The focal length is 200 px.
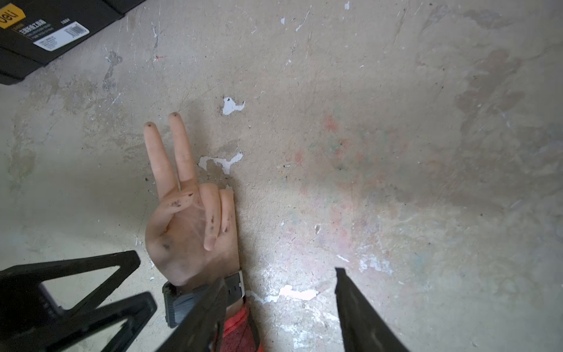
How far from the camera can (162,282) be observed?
0.849 feet

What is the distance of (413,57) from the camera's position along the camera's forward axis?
0.193 meters

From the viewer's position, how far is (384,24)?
202 millimetres

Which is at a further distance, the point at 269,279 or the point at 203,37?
the point at 203,37

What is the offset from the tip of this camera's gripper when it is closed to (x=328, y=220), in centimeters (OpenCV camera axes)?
(5.0, -0.7, 11.1)

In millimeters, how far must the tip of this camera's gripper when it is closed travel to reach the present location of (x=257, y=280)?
144

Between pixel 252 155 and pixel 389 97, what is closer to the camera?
pixel 389 97

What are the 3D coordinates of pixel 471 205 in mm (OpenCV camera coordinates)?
(169, 25, 174)

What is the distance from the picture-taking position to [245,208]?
232 mm

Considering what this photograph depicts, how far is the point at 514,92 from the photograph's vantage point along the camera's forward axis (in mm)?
170

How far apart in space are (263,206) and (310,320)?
121 mm

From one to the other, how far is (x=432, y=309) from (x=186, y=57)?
382 mm

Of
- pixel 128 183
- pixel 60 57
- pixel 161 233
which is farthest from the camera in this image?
pixel 60 57

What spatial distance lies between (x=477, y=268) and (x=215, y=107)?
0.309m

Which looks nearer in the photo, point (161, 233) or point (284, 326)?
point (161, 233)

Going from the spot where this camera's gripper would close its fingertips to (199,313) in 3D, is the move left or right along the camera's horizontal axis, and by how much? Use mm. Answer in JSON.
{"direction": "left", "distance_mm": 29}

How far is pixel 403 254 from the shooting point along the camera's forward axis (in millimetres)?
186

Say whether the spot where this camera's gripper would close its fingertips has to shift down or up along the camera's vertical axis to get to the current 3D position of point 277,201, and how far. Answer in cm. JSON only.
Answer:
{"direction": "up", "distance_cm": 2.4}

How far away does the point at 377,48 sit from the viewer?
0.202 m

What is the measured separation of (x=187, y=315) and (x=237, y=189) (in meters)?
0.170

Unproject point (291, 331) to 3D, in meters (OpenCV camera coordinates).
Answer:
(0.012, 0.154, 0.210)

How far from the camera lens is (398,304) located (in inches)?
7.28

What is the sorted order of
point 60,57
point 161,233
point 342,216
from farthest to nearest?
1. point 60,57
2. point 342,216
3. point 161,233

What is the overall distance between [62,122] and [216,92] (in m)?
0.299

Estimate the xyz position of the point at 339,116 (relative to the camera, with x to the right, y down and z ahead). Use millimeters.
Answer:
(63, -59, 209)

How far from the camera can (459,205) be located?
0.176 meters

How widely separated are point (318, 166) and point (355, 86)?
8.5 centimetres
